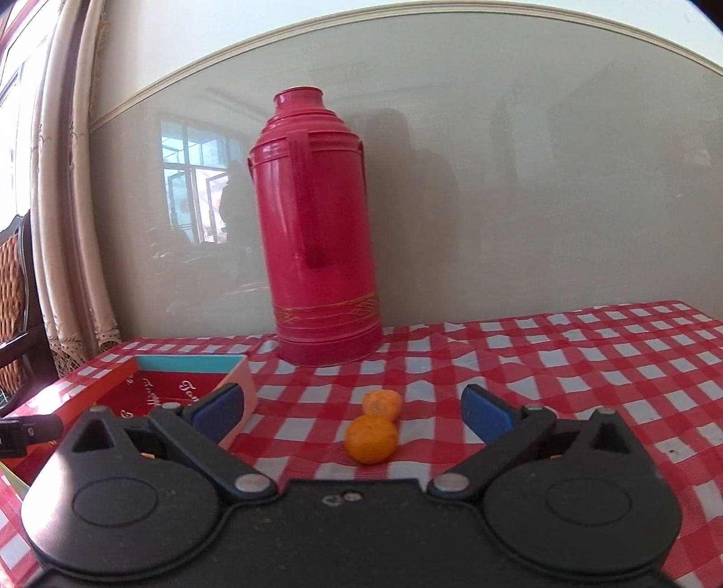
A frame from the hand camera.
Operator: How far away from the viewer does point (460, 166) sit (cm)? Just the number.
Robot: 46.4
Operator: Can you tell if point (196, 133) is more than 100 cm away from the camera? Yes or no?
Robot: no
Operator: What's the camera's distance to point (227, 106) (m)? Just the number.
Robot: 0.502
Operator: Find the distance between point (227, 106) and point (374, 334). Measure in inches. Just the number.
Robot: 18.8
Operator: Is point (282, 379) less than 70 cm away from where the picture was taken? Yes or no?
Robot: yes
